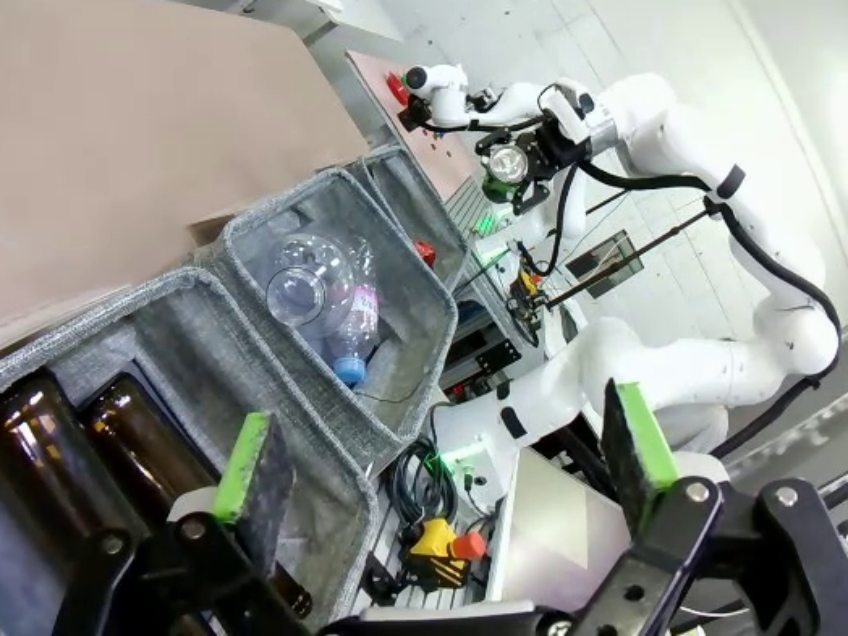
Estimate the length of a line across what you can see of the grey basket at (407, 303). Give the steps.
Real span ≈ 22.3 cm
Opposite edges: (263, 202), (426, 407)
Apparent span = √((426 - 263)² + (407 - 202)²) = 262 px
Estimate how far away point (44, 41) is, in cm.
42.6
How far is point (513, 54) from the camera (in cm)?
331.8
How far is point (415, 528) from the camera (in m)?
0.780
